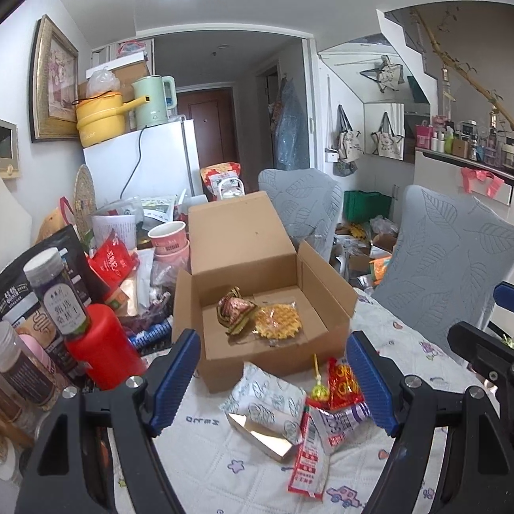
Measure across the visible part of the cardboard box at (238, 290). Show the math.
Actual size: about 26.9 cm
Edges: (174, 306), (332, 267)
Apparent size = sqrt((332 - 174)^2 + (306 - 267)^2) = 163 px
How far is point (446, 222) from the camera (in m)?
0.580
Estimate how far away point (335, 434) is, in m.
0.242
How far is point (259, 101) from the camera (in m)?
2.619
